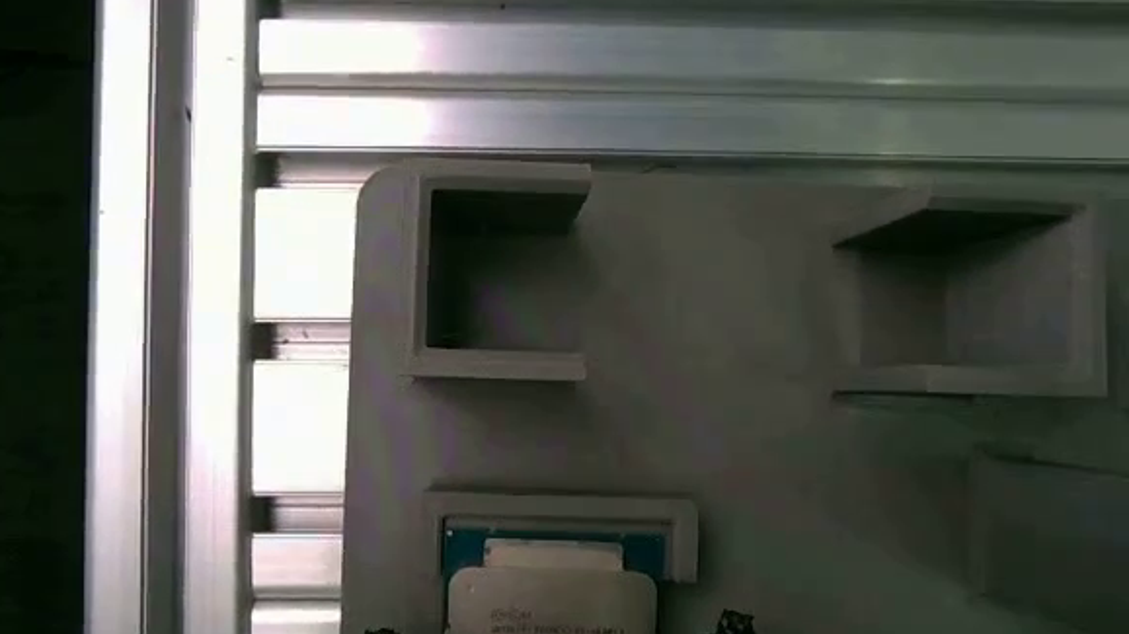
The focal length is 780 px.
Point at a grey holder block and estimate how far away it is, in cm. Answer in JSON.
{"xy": [970, 295], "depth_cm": 16.6}
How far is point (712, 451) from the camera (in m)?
0.17
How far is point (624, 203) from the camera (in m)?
0.18
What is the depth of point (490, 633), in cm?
15.5
